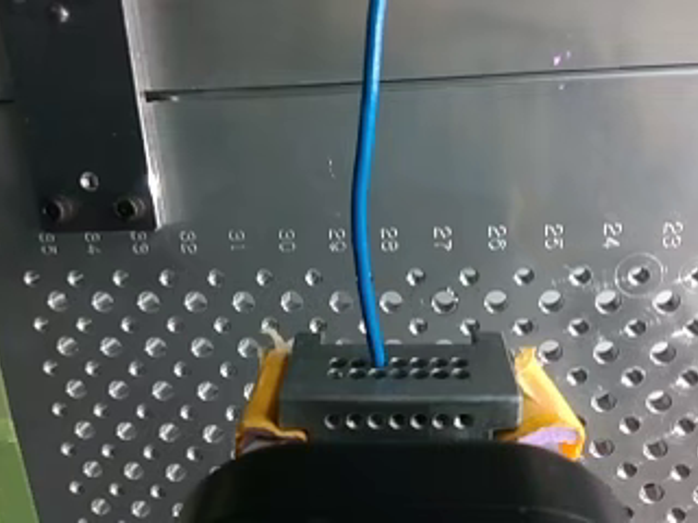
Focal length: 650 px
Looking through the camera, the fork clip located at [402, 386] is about 10.6 centimeters away.
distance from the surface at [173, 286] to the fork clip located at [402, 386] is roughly 18.0 centimeters
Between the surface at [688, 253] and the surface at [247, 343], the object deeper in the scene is the surface at [247, 343].
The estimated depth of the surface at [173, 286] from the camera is 26.8 centimeters.
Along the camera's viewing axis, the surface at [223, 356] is 27.2 centimeters out.
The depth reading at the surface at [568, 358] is 24.4 centimeters.
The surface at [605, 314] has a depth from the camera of 23.6 centimeters.
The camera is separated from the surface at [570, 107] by 22.0 centimeters.
